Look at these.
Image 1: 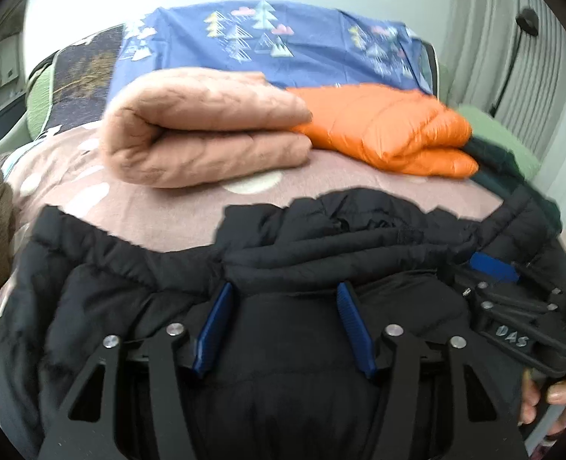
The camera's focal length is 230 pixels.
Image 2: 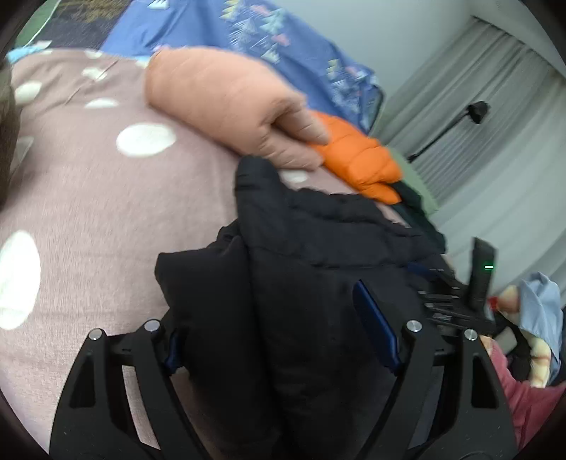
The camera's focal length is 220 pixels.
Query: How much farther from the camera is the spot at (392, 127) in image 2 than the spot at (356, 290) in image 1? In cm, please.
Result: 122.6 cm
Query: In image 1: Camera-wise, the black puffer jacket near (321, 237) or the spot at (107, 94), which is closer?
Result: the black puffer jacket near (321, 237)
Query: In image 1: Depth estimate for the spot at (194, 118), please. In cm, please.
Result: about 15.8 cm
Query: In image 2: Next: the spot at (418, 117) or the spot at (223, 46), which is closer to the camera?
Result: the spot at (223, 46)
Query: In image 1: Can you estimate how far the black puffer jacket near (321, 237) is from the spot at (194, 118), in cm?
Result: about 13.4 cm
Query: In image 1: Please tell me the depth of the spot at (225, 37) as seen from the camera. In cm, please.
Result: about 60.7 cm
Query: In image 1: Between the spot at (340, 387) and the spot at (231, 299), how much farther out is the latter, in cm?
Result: about 4.4 cm
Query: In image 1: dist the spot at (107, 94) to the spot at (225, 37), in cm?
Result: about 48.9 cm
